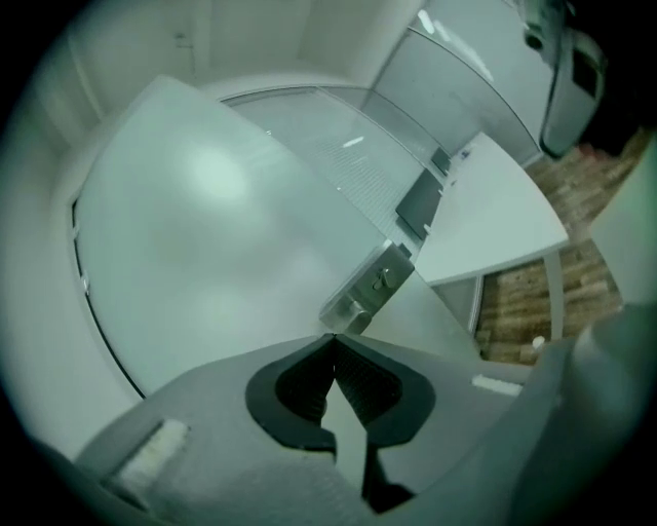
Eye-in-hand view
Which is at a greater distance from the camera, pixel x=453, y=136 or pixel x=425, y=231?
pixel x=453, y=136

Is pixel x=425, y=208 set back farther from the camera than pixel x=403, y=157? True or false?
false

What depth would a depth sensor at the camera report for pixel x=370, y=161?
approximately 81.1 centimeters

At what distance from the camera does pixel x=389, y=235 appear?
approximately 69.6 centimeters

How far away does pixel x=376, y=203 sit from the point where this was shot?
approximately 72.0 centimeters

